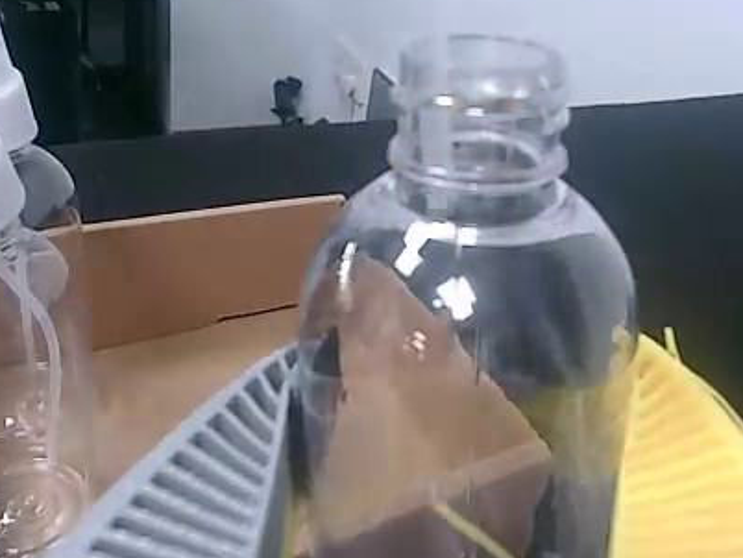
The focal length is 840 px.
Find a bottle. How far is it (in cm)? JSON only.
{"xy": [466, 344], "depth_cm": 9.5}
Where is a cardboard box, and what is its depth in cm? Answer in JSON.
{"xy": [191, 292], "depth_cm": 36.9}
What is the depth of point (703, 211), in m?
0.542
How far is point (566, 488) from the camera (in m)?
0.100
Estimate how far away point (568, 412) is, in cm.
9.8
